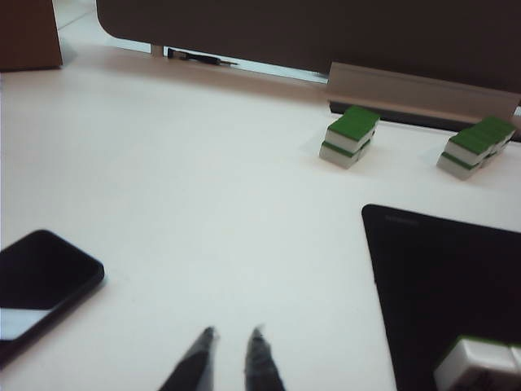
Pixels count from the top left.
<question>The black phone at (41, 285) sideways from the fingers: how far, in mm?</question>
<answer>150 mm left</answer>
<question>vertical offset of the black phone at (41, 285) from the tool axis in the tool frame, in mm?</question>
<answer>101 mm down</answer>
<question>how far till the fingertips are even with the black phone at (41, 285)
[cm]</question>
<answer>13.1 cm</answer>
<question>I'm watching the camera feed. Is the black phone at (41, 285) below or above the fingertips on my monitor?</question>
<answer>above</answer>
